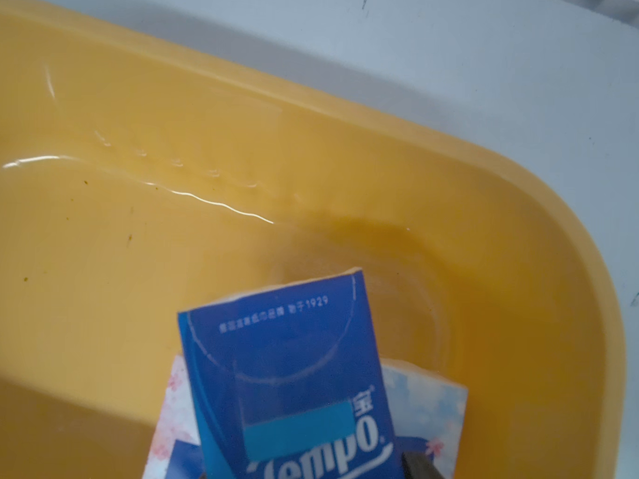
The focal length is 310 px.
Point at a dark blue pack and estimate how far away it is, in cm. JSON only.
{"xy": [302, 457], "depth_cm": 7.3}
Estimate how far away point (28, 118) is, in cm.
13.1
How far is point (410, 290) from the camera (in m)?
0.147
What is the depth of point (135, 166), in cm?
14.4
